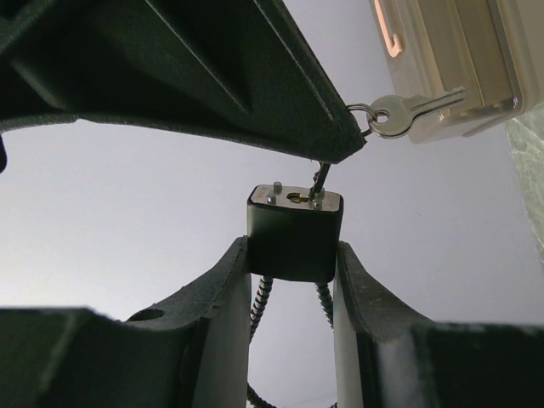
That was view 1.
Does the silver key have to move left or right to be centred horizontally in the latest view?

Left.

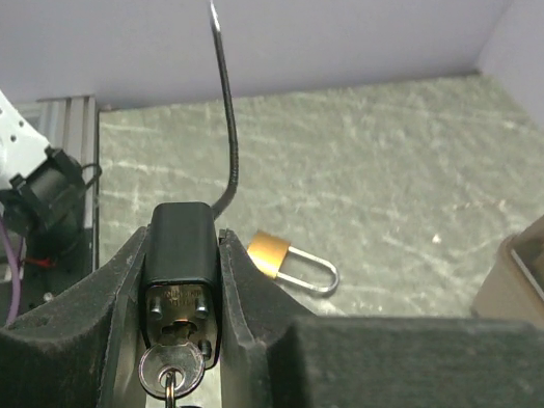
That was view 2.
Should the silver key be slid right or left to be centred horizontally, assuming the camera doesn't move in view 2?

Right.

